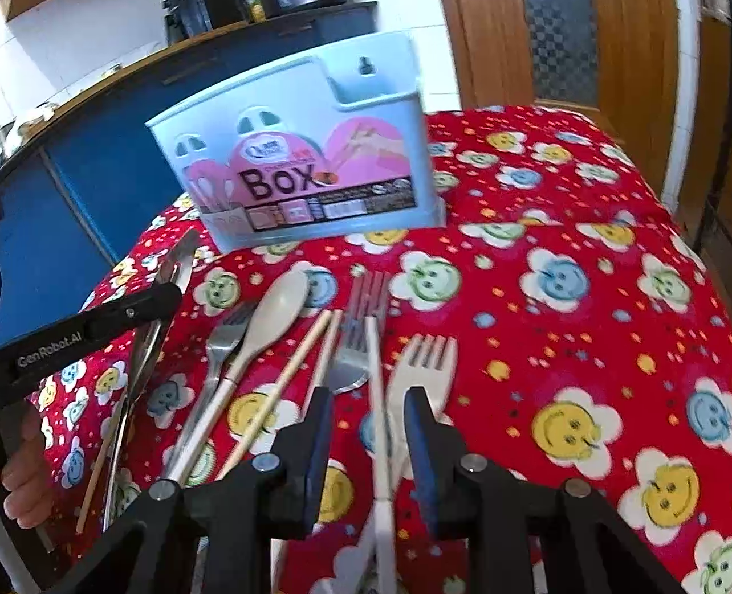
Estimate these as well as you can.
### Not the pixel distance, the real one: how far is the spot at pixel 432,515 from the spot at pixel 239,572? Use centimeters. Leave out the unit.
4.4

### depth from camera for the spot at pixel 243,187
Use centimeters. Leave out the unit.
22.2

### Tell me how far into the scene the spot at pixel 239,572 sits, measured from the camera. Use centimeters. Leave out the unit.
4.4

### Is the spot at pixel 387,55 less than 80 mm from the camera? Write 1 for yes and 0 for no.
0

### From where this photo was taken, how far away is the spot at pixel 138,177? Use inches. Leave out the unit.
22.1

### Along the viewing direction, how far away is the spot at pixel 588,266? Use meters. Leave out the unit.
0.168

